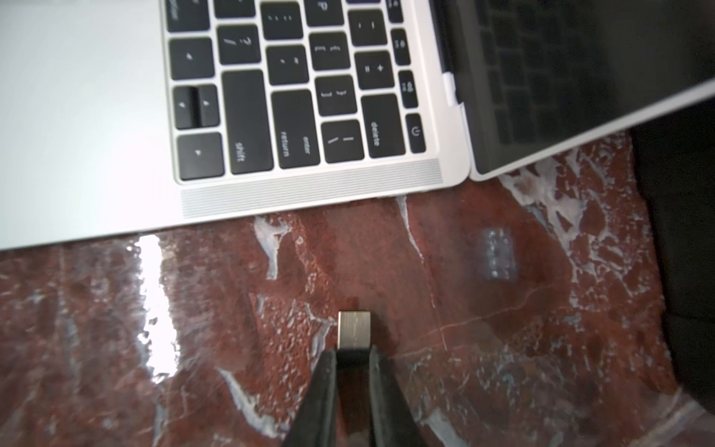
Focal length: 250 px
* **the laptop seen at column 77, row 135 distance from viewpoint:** 9.2 cm
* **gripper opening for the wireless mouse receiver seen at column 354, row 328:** 1.3 cm
